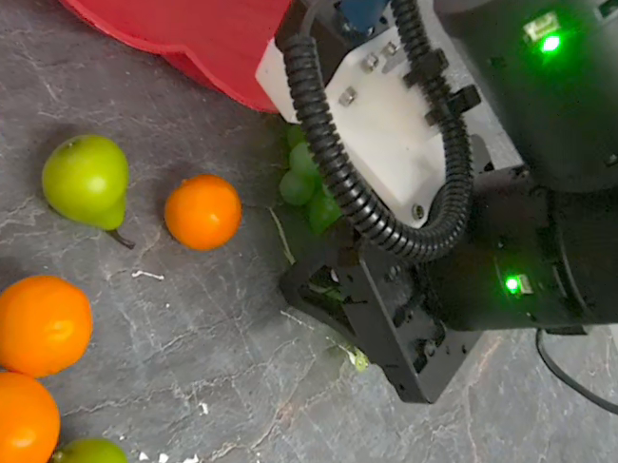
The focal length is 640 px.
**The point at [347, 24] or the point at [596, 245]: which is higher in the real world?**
The point at [596, 245].

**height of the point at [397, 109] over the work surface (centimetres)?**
11.1 centimetres.

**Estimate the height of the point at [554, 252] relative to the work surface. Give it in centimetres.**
15.0 centimetres.

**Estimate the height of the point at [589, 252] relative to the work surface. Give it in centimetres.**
16.2 centimetres.

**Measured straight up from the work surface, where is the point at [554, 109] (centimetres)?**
17.8 centimetres.

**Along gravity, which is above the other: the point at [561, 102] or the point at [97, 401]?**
The point at [561, 102].

